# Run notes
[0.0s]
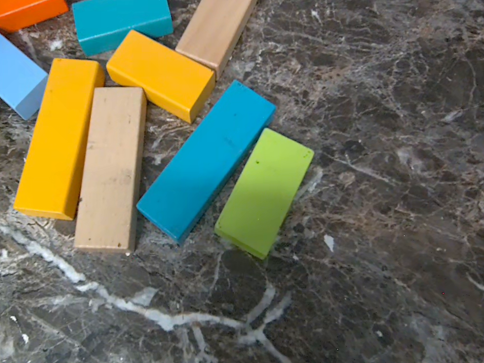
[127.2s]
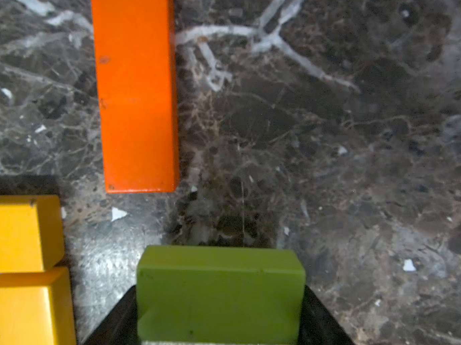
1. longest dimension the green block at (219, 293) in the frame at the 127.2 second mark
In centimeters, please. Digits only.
6.0
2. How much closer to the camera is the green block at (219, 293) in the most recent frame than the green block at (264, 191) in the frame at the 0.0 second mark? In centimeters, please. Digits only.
10.0
